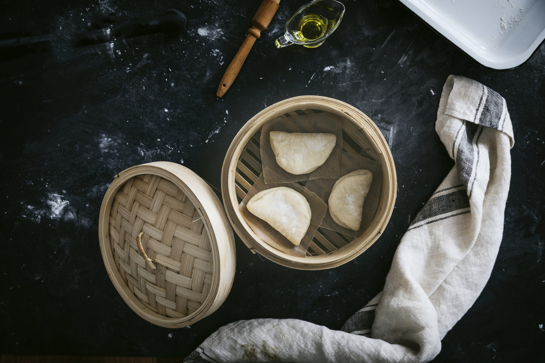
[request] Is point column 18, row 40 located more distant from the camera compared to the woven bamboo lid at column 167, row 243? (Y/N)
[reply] Y
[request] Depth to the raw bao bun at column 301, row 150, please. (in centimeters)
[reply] 44.1 cm
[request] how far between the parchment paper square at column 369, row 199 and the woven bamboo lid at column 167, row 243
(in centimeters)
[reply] 24.9 cm
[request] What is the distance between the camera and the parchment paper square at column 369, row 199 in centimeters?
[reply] 44.6 cm
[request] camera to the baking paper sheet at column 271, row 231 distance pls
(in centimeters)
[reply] 44.8 cm
